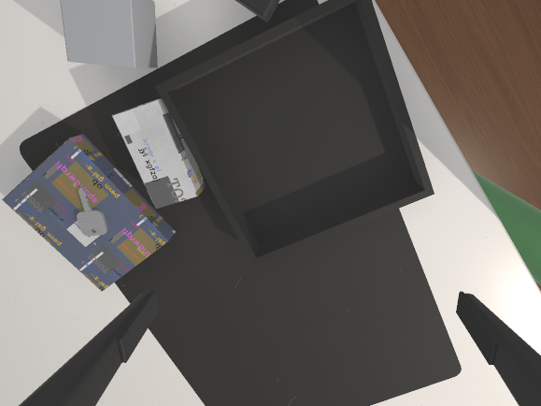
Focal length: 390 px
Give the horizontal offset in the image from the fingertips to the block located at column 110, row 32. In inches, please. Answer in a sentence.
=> The left-right offset of the block located at column 110, row 32 with respect to the end effector is 5.3 inches to the left.
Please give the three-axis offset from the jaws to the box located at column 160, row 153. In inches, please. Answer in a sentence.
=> For the tool tip to get to the box located at column 160, row 153, move it 4.6 inches to the left, 0.3 inches up and 8.0 inches forward.
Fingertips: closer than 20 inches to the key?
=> yes
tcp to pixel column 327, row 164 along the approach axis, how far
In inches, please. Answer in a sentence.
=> Along the gripper's pointing direction, pixel column 327, row 164 lies ahead of the fingertips by 9.3 inches.
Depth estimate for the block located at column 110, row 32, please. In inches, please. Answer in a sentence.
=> In this image, the depth of the block located at column 110, row 32 is roughly 10.4 inches.
